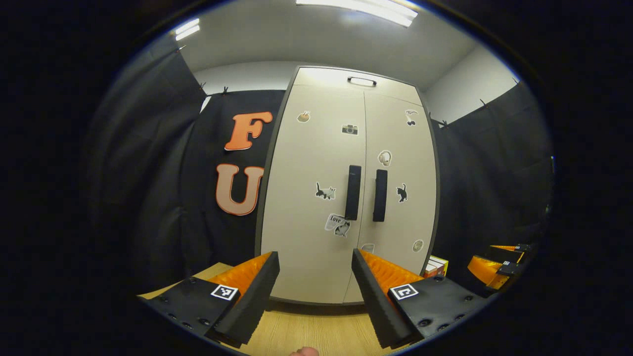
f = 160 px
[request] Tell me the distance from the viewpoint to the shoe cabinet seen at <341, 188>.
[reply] 40.9 cm from the camera.
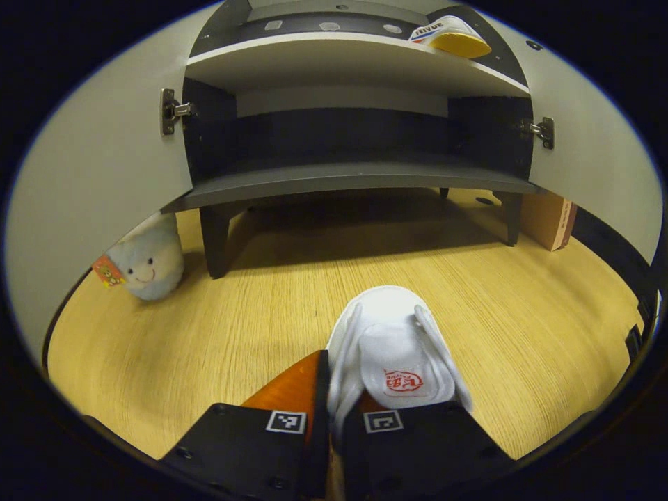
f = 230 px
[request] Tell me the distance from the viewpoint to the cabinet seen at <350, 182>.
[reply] 22.4 cm from the camera.
